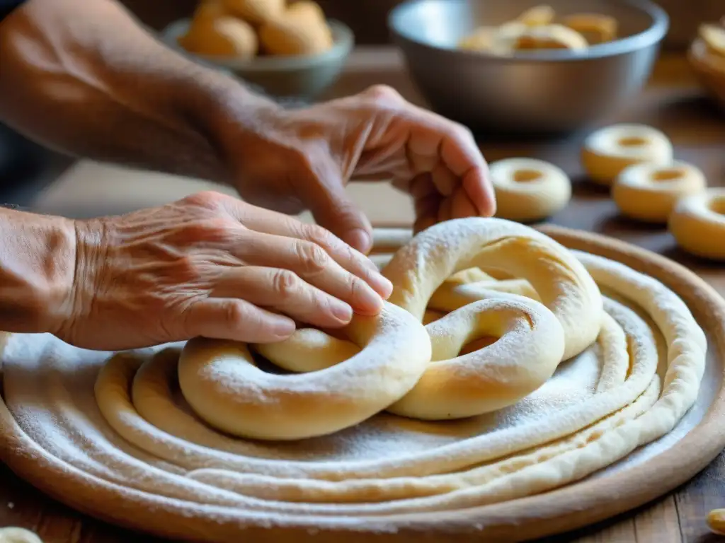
**how big is the golden baked ring at (655,189) lengthwise**
2.8 inches

**The twisted dough knot at (410,345) or the golden baked ring at (655,189), farther from camera?**
the golden baked ring

**How far does the twisted dough knot at (410,345) extend at its longest?**
9.0 inches

**Find the distance between the golden baked ring at (655,189) and the twisted dough knot at (410,345).**
14.6 inches

